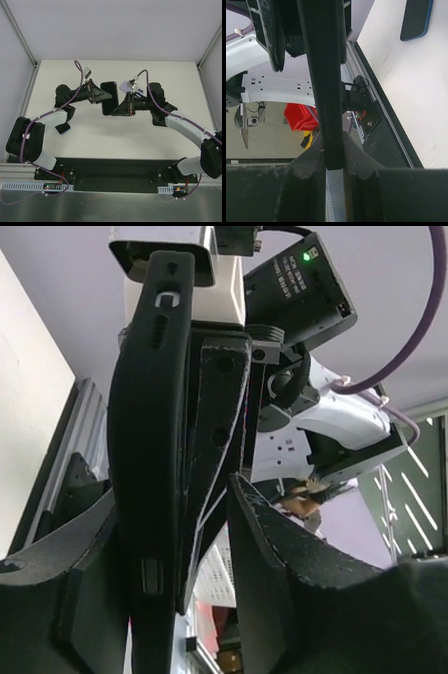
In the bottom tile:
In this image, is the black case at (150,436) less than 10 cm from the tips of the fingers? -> Yes.
